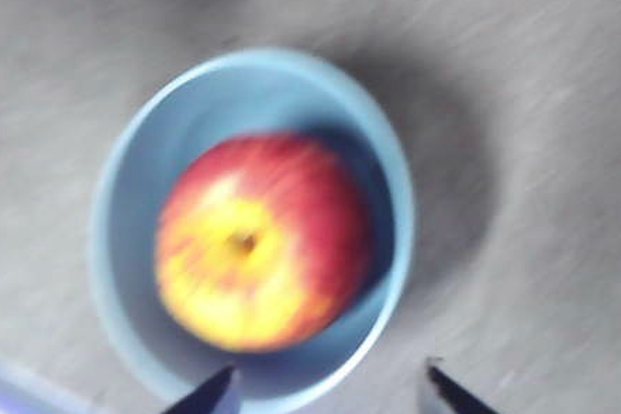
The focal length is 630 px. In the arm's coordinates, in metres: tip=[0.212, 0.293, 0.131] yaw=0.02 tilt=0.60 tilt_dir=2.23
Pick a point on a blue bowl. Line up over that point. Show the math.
Blue bowl: pixel (255, 90)
Going straight down, the gripper lands at: (333, 381)
Offset right in the image ≈ -0.057 m
Offset up in the image ≈ 0.094 m
Image right, in the arm's axes = (cos(yaw), sin(yaw)) = (cos(0.02), sin(0.02)) = (1.000, 0.020)
Image up, in the arm's axes = (-sin(yaw), cos(yaw)) = (-0.020, 1.000)
Move = offset right * image right + offset up * image up = -0.057 * (1.000, 0.020) + 0.094 * (-0.020, 1.000) = (-0.059, 0.093) m
Target = tip + move = (0.212, 0.293) + (-0.059, 0.093) = (0.153, 0.386) m
Distance to move = sqrt((-0.059)^2 + 0.093^2) = 0.110 m
Already lined up (within 0.02 m)? 0.110 >= 0.02, so no
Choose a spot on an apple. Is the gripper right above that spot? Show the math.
Apple: pixel (264, 256)
Going straight down, the gripper lands at: (333, 381)
Offset right in the image ≈ -0.043 m
Offset up in the image ≈ 0.033 m
Image right, in the arm's axes = (cos(yaw), sin(yaw)) = (cos(0.02), sin(0.02)) = (1.000, 0.020)
Image up, in the arm's axes = (-sin(yaw), cos(yaw)) = (-0.020, 1.000)
Move = offset right * image right + offset up * image up = -0.043 * (1.000, 0.020) + 0.033 * (-0.020, 1.000) = (-0.044, 0.032) m
Target = tip + move = (0.212, 0.293) + (-0.044, 0.032) = (0.168, 0.325) m
Distance to move = sqrt((-0.044)^2 + 0.032^2) = 0.054 m
Lined up (within 0.02 m)? 0.054 >= 0.02, so no
